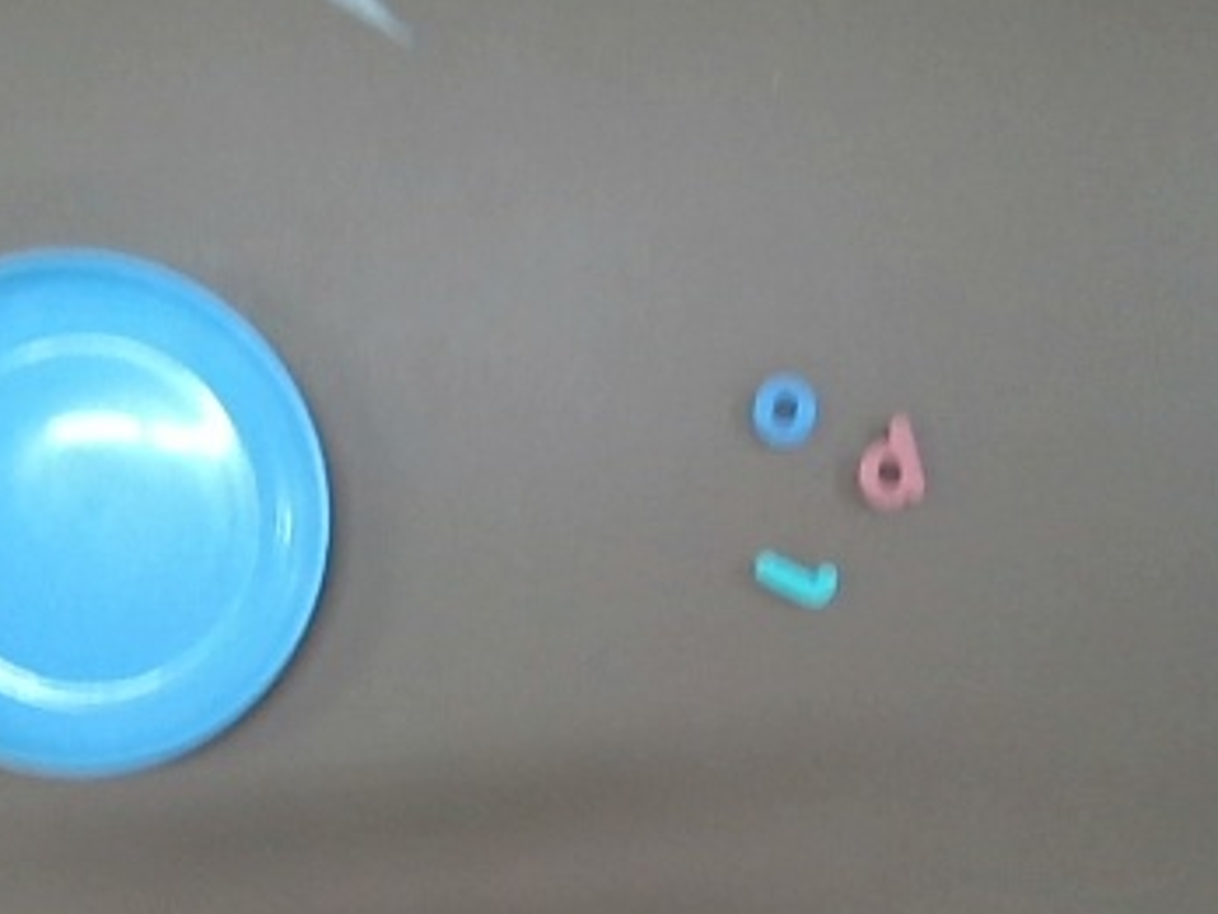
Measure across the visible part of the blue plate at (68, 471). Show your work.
True size ≈ 20.2 cm
Opposite edges: (71, 253), (71, 775)
Size in the image = 775 - 253 = 522 px
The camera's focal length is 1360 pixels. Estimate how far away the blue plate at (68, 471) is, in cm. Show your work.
Distance from the camera = focal length × true size / size in the image = 1360 × 20.2 / 522 = 52.6 cm
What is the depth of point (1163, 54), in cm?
53.5
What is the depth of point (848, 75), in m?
0.533
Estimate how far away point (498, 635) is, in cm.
55.2
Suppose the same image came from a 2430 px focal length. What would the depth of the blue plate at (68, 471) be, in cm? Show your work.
Distance from the camera = focal length × true size / size in the image = 2430 × 20.2 / 522 = 94.0 cm
